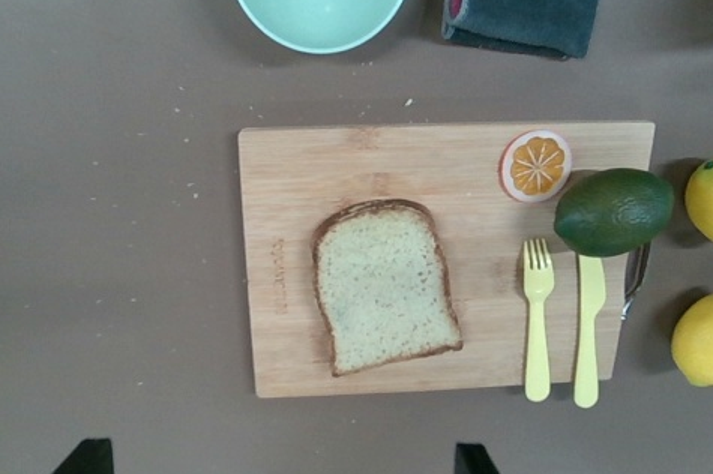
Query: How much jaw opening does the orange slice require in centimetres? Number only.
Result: 5.7
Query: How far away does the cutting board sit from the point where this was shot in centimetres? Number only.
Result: 45.5
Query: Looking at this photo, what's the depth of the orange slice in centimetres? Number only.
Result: 45.5
